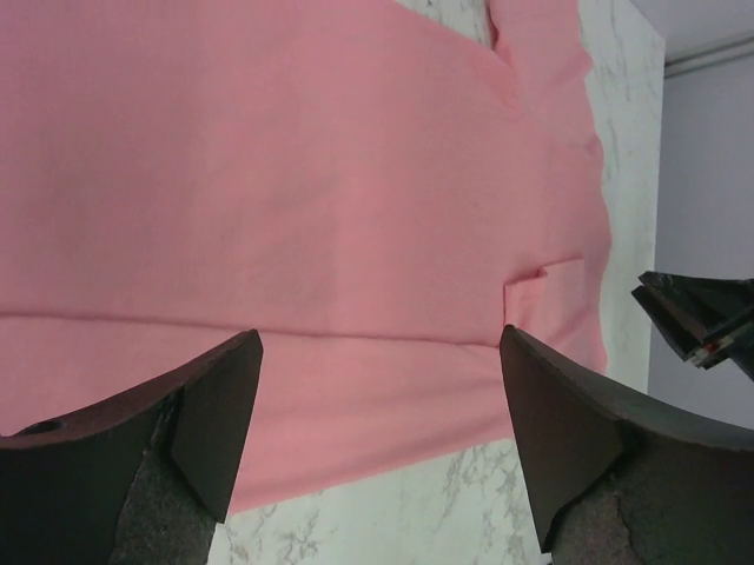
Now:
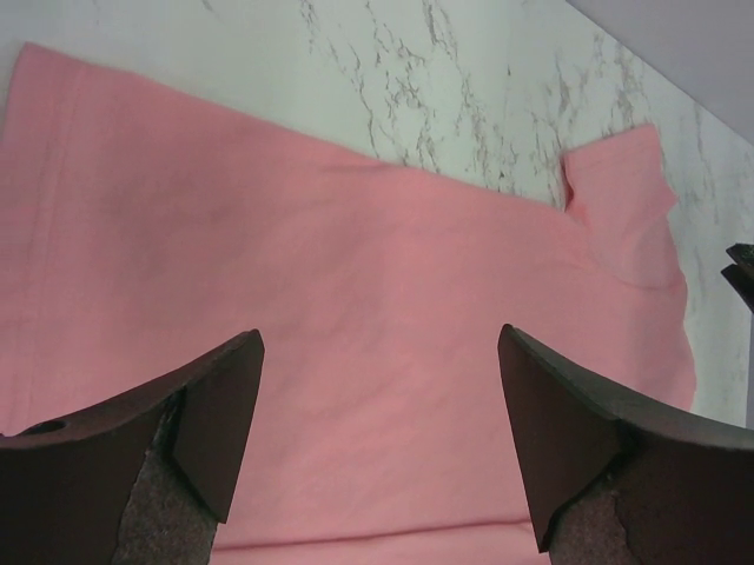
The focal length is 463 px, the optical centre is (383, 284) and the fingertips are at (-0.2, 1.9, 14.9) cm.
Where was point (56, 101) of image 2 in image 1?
out of view
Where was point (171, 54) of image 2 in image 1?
out of view
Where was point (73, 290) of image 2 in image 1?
out of view
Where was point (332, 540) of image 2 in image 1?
[280, 332]
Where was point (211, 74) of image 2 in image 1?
out of view
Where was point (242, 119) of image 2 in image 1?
out of view
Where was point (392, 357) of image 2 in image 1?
[329, 161]
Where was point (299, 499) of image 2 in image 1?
[244, 285]
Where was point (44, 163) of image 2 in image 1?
out of view
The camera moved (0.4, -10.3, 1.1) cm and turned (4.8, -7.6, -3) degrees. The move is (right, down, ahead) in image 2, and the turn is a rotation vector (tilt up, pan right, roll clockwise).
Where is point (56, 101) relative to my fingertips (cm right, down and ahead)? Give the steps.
Match in image 1: out of view, so can't triangulate
Depth by eye ≈ 20.0 cm
Right of the camera ≈ -14.4 cm
Down from the camera ≈ -8.0 cm
Offset = (right, down, depth) - fingertips = (-14.4, -8.0, 20.0) - (-0.2, 1.9, 14.9) = (-14.2, -9.9, 5.1) cm
Between the fingers? no
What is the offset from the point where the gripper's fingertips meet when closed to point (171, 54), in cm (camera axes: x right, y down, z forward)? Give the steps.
Match in image 1: out of view, so can't triangulate
Depth by eye ≈ 22.6 cm
Right of the camera ≈ -10.5 cm
Down from the camera ≈ -11.4 cm
Offset = (right, down, depth) - fingertips = (-10.5, -11.4, 22.6) - (-0.2, 1.9, 14.9) = (-10.3, -13.3, 7.7) cm
Between the fingers? no
